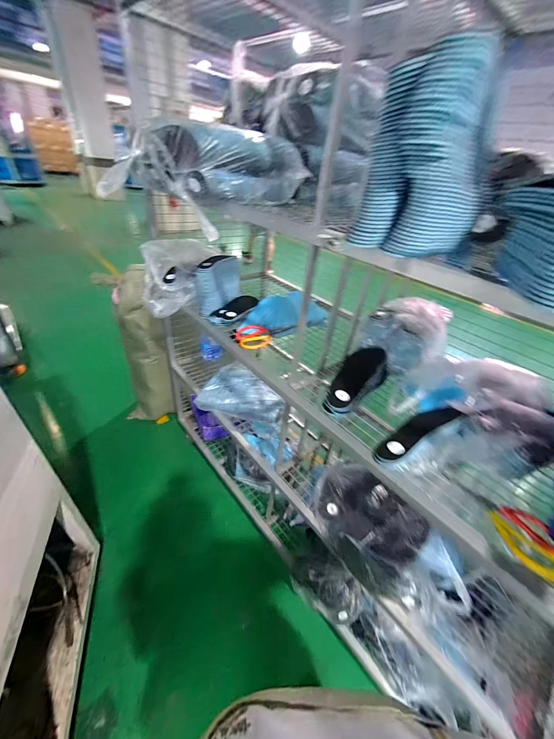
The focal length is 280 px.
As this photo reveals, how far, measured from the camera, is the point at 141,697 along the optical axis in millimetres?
885

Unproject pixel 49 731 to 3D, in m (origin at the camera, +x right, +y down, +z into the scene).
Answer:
(-0.565, 0.898, 0.696)

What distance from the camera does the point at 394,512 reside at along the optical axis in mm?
740

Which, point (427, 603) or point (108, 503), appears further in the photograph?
point (108, 503)

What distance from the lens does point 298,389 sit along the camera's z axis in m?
0.719

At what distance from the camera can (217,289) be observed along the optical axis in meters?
0.935

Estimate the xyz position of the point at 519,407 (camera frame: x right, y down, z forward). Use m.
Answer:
(0.487, 0.076, 0.565)

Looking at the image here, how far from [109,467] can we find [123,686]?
2.549ft

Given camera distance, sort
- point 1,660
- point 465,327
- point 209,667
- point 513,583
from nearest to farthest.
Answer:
point 513,583 < point 1,660 < point 465,327 < point 209,667

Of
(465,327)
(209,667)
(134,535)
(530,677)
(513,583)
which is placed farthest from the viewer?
(134,535)

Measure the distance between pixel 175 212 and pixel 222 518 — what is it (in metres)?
1.359

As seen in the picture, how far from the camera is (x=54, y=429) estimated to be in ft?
5.190

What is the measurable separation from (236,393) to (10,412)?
65.3 centimetres

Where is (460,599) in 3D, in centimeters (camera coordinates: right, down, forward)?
(43.5, 54.7, 66.7)

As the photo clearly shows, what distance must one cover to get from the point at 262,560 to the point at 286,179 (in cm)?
154.7

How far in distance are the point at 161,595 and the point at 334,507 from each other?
83.3 cm

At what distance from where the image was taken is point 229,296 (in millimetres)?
989

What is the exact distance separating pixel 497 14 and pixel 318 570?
4.687 ft

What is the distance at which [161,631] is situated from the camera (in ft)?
3.326

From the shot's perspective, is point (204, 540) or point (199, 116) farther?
point (204, 540)

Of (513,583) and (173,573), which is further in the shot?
(173,573)

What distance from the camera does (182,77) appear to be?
83.5 cm

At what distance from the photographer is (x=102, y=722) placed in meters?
0.820
